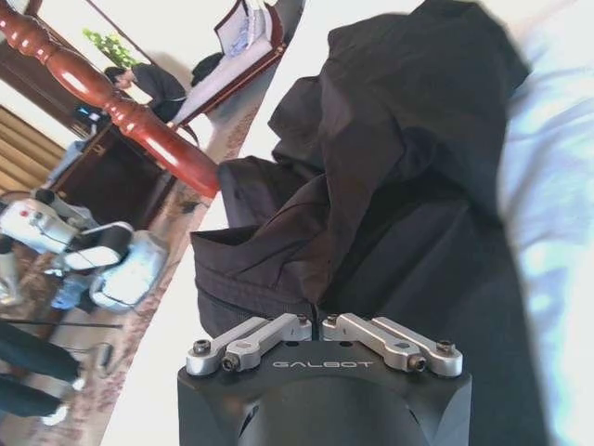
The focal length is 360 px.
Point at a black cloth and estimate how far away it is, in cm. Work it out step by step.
Pixel: (207, 65)
Endpoints: (193, 78), (221, 53)
Apparent size = sqrt((221 - 193)^2 + (78 - 53)^2) = 38 px
True size: about 42.6 cm
Distance = focal length * true size / apparent size = 360 * 42.6 / 38 = 403.6 cm
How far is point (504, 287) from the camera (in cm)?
27.2
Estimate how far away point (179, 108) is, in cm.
383.7
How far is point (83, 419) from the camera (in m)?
2.074
